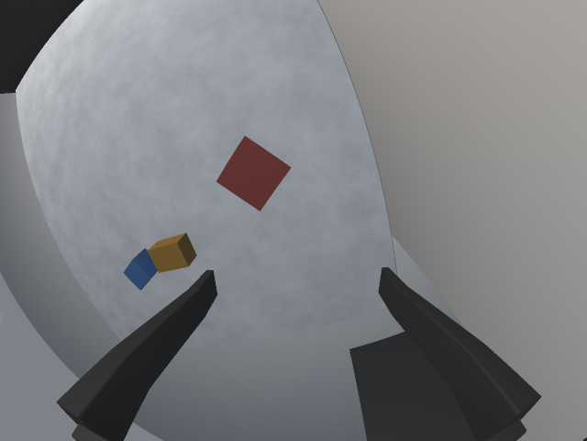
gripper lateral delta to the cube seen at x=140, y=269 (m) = left by 0.260
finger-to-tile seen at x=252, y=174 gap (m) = 0.219
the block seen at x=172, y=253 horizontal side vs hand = left
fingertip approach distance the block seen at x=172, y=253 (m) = 0.184
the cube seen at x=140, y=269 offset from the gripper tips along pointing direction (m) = 0.178
